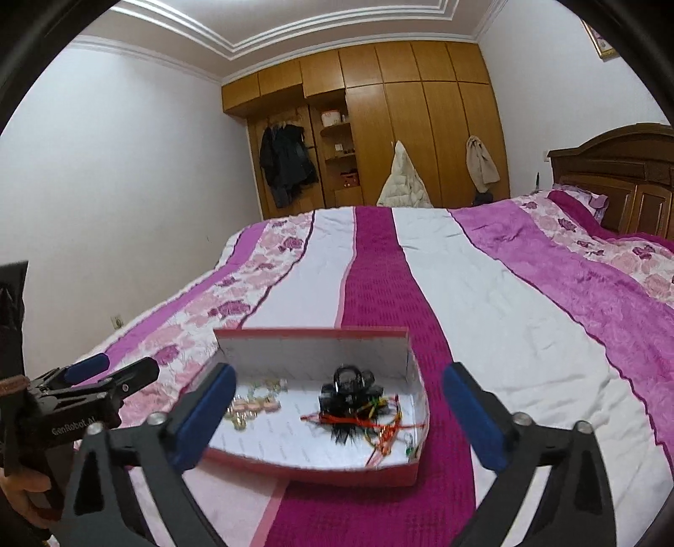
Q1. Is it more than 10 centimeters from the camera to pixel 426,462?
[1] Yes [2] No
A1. 1

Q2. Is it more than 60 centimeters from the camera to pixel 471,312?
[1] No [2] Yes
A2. 1

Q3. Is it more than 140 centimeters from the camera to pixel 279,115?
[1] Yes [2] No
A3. 1

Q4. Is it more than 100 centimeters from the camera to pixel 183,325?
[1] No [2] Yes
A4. 1

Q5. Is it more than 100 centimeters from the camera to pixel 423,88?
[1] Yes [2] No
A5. 1

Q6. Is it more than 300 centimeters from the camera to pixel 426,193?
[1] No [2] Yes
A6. 1

